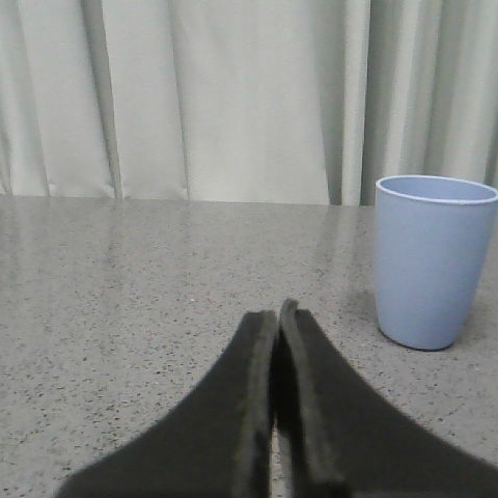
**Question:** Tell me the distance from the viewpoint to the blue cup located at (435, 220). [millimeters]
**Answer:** ~303 mm

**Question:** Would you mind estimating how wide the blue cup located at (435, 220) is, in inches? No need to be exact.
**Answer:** ~3 in

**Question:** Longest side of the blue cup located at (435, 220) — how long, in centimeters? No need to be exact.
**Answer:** ~12 cm

